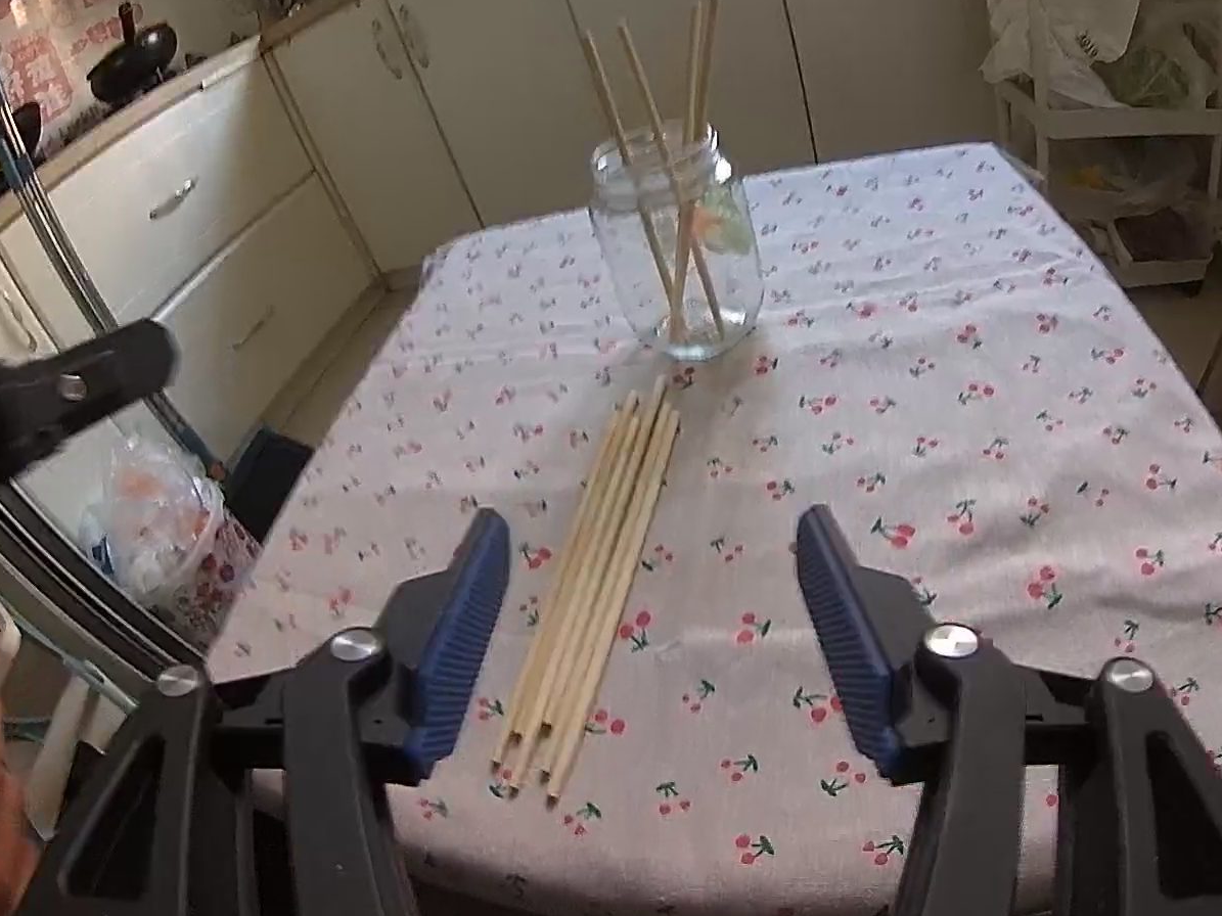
[request] which way does the jar need to move to get to the cherry-print cloth located at (x=942, y=372)? left or right?
a) left
b) right
[reply] b)
[request] Considering only width, is the jar too wide to pass between fingers opened to 3.7 centimeters?
a) No
b) Yes
[reply] b)
[request] To head to the cherry-print cloth located at (x=942, y=372), should the jar move down or up in the image?
a) up
b) down
[reply] b)
